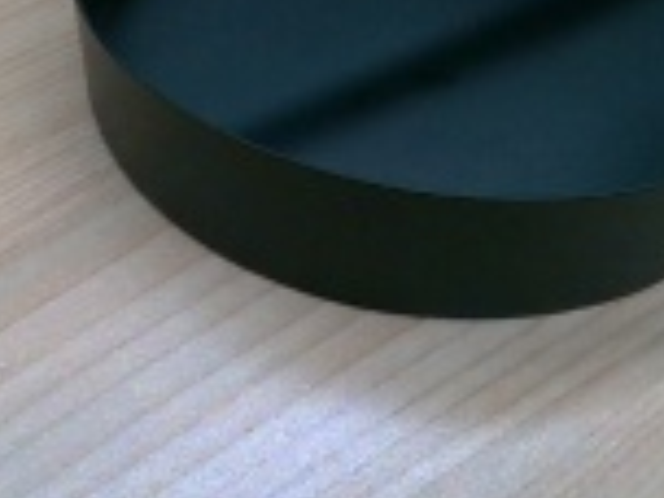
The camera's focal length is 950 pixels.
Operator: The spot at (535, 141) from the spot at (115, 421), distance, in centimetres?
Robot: Around 10.2 centimetres.
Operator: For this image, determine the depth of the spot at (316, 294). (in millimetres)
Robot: Somewhere near 169 millimetres.
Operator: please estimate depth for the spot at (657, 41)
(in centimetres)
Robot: Looks like 22.2 centimetres.
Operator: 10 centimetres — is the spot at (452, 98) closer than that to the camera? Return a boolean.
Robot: False
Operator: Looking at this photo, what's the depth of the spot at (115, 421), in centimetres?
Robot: I'd say 15.1 centimetres.
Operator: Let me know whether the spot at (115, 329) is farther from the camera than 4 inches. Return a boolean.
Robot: True
